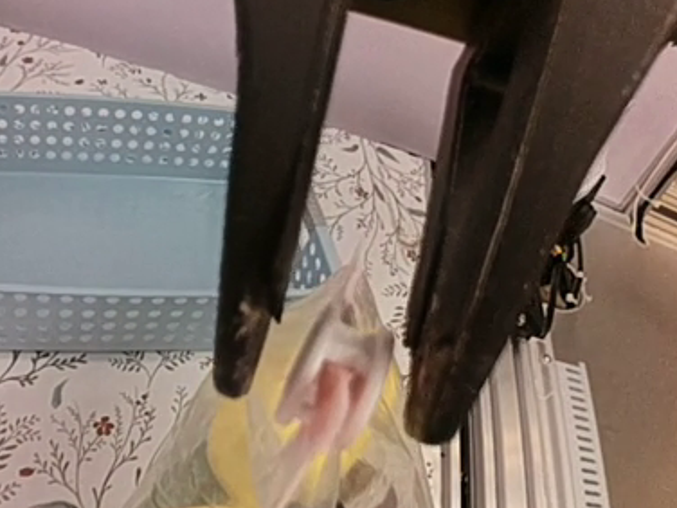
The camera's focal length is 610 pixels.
What's the distance to the surface at <361, 92> from the camera position?
Answer: 29.9 in
What's the distance to the surface at <501, 204> from the camera position?
Answer: 2.5 in
What's the distance to the surface at <631, 494> from the camera position?
Answer: 19.1 in
What's the distance to the surface at <609, 213> from the camera position?
Answer: 32.2 in
What's the distance to the surface at <483, 299> from the camera position?
Answer: 2.5 in
What's the distance to the surface at <96, 35> from the camera position?
Answer: 28.4 in
